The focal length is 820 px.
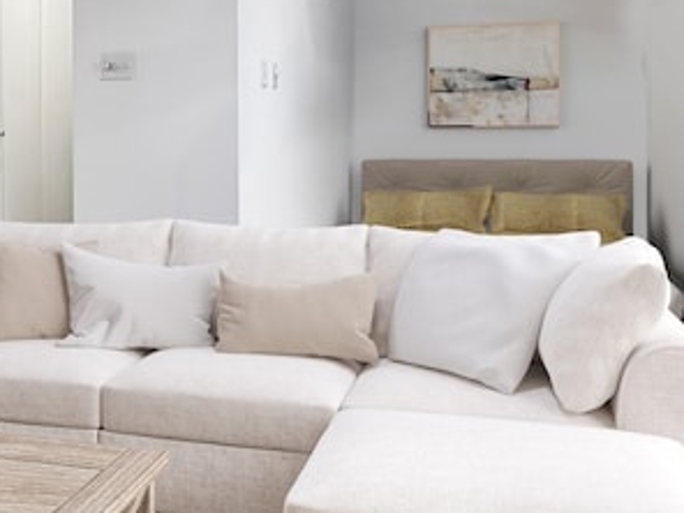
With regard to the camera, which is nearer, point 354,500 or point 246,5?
point 354,500

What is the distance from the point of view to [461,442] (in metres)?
1.78

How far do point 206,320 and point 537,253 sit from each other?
0.99 m

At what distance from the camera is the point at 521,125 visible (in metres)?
5.86

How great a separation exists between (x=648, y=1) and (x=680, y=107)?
45.5 inches

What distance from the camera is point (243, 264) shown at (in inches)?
103

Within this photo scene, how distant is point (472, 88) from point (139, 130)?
119 inches

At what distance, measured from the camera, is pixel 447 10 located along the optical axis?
5.87 meters

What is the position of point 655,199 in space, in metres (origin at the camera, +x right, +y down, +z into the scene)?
(2.01, -0.38, 5.54)

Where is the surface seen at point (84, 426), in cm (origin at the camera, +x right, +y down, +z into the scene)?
(-70, 46, 224)

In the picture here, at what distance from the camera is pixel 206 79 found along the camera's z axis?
3474 mm

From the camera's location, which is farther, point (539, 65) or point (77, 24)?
point (539, 65)

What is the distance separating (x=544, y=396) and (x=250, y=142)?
1.93m

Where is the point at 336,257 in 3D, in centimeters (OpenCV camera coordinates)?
(-2, 0, 258)

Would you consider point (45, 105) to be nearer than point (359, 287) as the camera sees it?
No

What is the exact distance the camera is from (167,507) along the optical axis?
2.24m

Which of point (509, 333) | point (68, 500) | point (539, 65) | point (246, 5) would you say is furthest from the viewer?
point (539, 65)

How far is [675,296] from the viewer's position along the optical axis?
4030mm

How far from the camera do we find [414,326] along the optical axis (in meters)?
2.37

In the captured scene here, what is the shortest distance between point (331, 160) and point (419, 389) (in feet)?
11.1

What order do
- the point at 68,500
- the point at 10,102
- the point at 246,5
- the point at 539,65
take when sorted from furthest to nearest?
the point at 539,65
the point at 10,102
the point at 246,5
the point at 68,500

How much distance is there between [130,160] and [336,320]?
5.38 feet

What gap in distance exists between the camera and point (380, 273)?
256 centimetres
